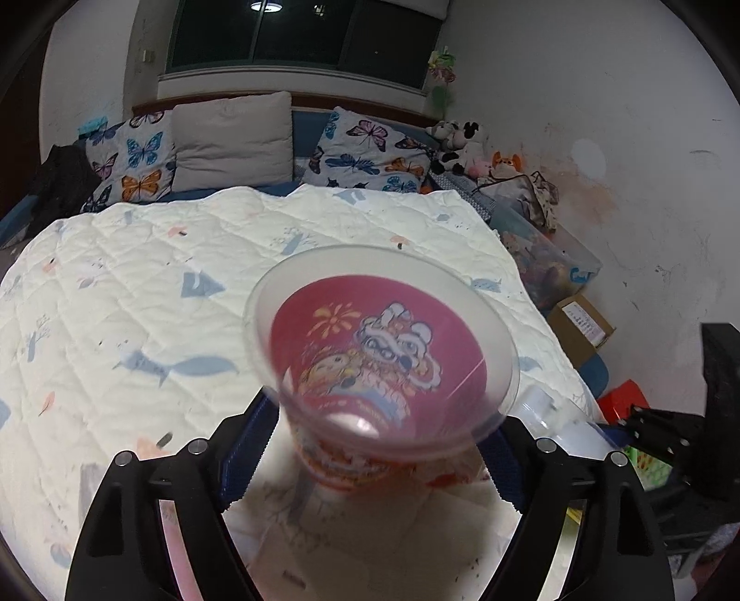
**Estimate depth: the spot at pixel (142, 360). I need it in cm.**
Approx. 17 cm

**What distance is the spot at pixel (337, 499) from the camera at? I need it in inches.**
Approx. 6 in

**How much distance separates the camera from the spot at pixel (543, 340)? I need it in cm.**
Approx. 28 cm

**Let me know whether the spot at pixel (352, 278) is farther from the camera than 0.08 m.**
Yes

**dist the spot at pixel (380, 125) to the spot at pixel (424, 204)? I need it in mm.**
Approx. 1113 mm

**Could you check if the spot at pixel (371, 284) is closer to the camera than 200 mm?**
Yes

